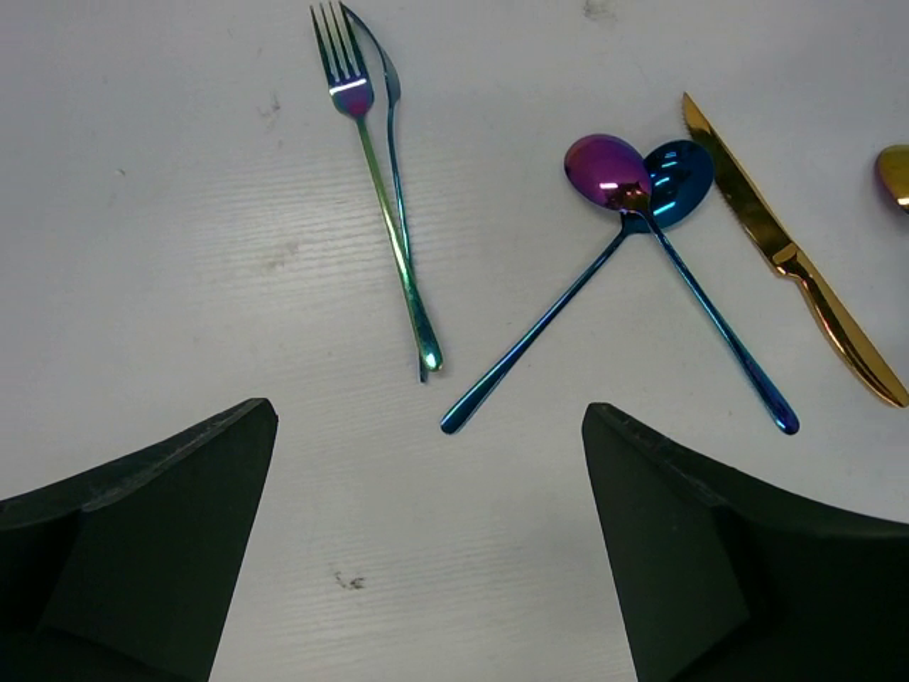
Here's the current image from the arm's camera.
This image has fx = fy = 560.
[request] What about the iridescent green handle at x=428, y=344, within 80mm of the jaw tips? Return a boolean.
[reply] False
[request] Compute the distance along the gripper's forward axis from the finger tips to the purple spoon.
[reply] ~187mm.
[request] How far away is the gold knife from the hand's fingertips?
[reply] ~268mm.
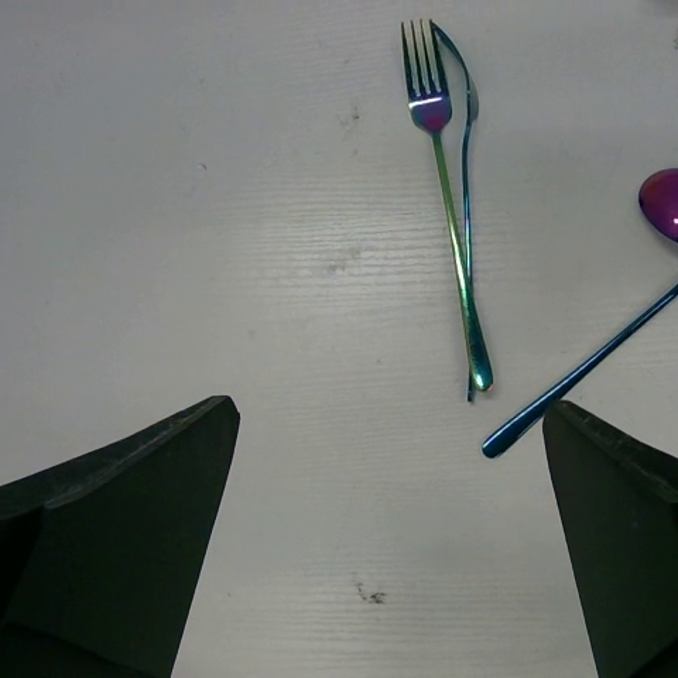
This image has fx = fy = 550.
[request] What about the fork at x=425, y=84, within 500mm of the jaw tips? Return a boolean.
[reply] True
